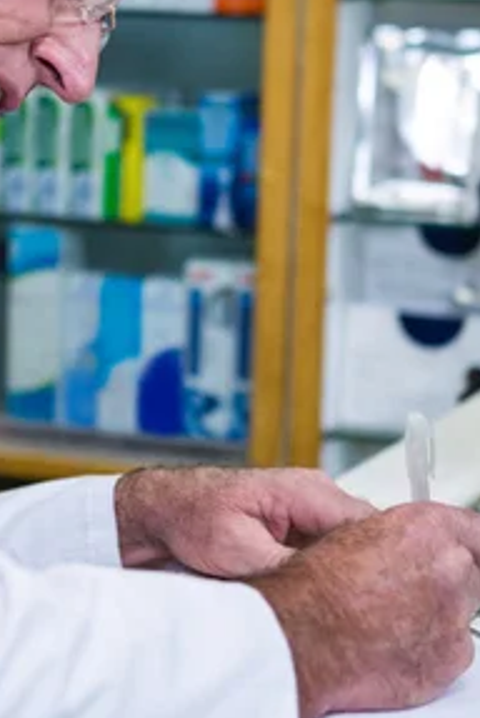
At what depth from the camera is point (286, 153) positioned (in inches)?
127

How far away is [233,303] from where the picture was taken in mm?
3379

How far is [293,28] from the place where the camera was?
3.18m

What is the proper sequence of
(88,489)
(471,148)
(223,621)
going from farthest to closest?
1. (471,148)
2. (88,489)
3. (223,621)

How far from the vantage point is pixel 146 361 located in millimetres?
3426

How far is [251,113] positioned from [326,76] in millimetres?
184

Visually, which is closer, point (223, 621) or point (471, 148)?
point (223, 621)

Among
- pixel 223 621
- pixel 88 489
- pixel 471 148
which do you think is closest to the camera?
pixel 223 621

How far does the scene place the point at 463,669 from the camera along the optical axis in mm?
1031

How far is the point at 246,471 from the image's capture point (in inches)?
48.7

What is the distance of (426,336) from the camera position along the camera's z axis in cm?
330

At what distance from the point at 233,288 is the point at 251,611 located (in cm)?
246

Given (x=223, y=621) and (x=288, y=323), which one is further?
(x=288, y=323)

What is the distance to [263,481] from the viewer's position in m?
1.22

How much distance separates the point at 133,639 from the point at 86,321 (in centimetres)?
261

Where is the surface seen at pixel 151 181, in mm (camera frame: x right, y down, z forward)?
(-157, -313, 3388)

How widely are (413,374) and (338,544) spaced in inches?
90.6

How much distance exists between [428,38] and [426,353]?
0.54 m

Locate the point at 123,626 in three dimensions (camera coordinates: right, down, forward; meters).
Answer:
(-0.05, 0.12, 0.87)

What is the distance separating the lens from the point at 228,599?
92 cm

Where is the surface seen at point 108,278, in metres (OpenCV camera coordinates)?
(-0.23, -0.14, 3.44)

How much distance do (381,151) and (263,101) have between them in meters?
0.24

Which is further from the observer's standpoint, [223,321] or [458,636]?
[223,321]
